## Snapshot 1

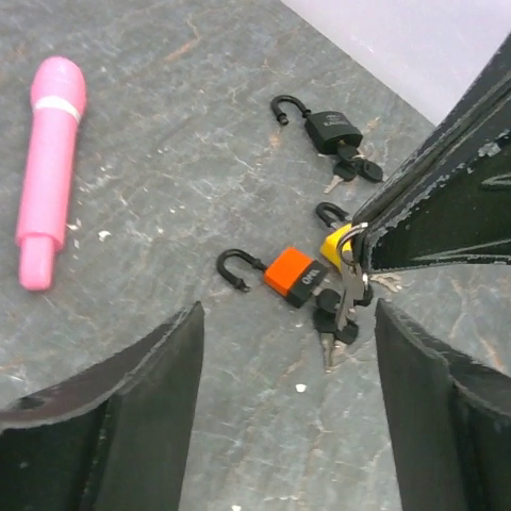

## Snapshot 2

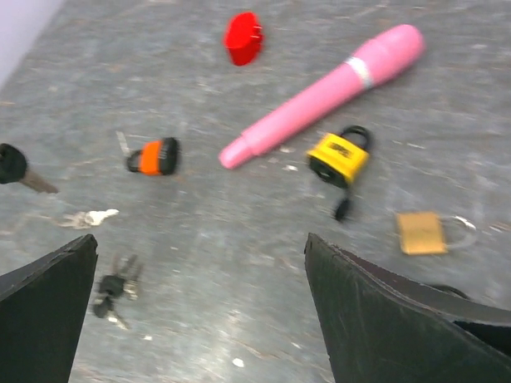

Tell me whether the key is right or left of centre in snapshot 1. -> right
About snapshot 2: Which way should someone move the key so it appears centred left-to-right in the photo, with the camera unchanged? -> right
